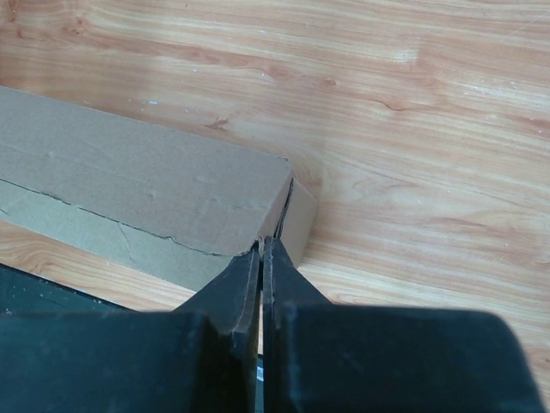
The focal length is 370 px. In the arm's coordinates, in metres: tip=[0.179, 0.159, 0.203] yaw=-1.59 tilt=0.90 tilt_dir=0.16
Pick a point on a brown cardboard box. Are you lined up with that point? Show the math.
Brown cardboard box: pixel (159, 197)
Going straight down, the gripper lands at: (303, 224)
Error right in the image: about -0.030 m
Error up in the image: about 0.020 m
Image right, in the arm's axes = (cos(yaw), sin(yaw)) = (cos(-1.59), sin(-1.59)) = (-0.019, -1.000)
Image up, in the arm's axes = (-sin(yaw), cos(yaw)) = (1.000, -0.019)
Move = error right * image right + error up * image up = -0.030 * (-0.019, -1.000) + 0.020 * (1.000, -0.019) = (0.021, 0.030) m
Target = tip + move = (0.179, 0.159) + (0.021, 0.030) = (0.200, 0.189) m
Length of the move = sqrt(0.021^2 + 0.030^2) = 0.037 m
Lined up (within 0.02 m)? 0.037 >= 0.02, so no
